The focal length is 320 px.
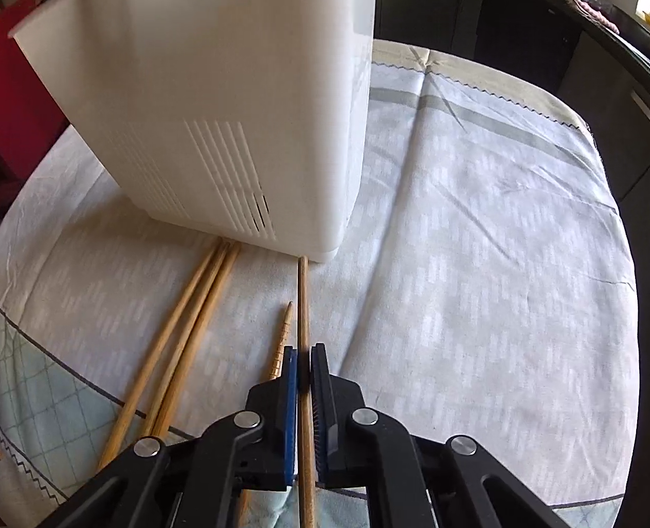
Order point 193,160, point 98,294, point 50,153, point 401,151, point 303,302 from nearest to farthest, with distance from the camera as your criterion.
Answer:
1. point 193,160
2. point 303,302
3. point 98,294
4. point 401,151
5. point 50,153

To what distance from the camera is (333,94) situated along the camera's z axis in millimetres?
78

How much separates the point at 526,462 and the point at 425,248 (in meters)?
0.138

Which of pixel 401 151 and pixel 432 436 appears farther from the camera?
pixel 401 151

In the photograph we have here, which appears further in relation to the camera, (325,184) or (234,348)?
(234,348)

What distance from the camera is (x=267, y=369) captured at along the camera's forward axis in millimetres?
149

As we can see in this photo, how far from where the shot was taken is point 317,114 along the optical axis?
0.270ft

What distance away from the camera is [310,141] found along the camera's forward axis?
92 mm

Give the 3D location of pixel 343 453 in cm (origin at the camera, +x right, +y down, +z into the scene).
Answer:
(0.5, 4.7, 6.9)

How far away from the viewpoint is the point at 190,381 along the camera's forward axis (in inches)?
5.74

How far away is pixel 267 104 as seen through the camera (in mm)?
81

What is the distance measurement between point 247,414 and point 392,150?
19.5 cm

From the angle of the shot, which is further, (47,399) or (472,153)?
(472,153)

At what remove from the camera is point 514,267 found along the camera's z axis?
0.173m

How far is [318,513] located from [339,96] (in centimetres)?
16.7

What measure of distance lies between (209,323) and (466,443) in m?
0.137

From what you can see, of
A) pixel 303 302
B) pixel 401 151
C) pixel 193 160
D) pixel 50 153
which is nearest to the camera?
pixel 193 160

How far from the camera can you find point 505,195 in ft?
0.647

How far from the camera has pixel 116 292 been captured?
0.556 ft

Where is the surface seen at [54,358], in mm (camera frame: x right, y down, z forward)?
(-179, 61, 148)

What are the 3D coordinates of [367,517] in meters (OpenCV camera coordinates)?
(0.023, 0.118, 0.114)

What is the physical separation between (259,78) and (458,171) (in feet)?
0.573

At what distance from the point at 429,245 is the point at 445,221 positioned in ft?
0.072
